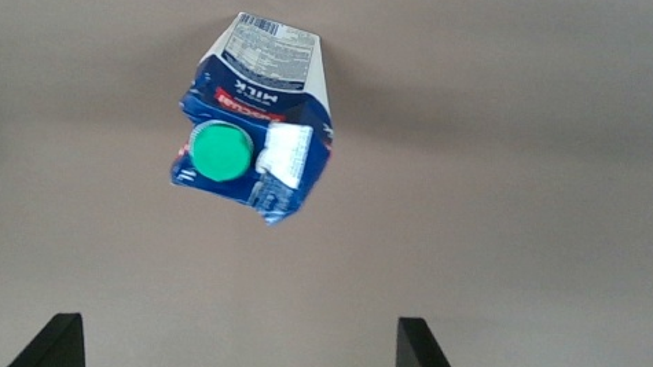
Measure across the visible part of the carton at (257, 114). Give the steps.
Real span ≈ 8.5 cm
Opposite edges: (190, 86), (331, 145)
Apparent span = √((331 − 190)² + (145 − 86)²) = 153 px
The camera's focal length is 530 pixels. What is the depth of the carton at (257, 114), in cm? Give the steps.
Distance = focal length × real span / apparent span = 530 × 8.5 / 153 = 29.4 cm
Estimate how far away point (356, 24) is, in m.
0.44
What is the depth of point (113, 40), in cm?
46.5
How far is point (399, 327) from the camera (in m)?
0.14
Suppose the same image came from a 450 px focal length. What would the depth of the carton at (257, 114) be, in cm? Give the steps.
Distance = focal length × real span / apparent span = 450 × 8.5 / 153 = 25.0 cm
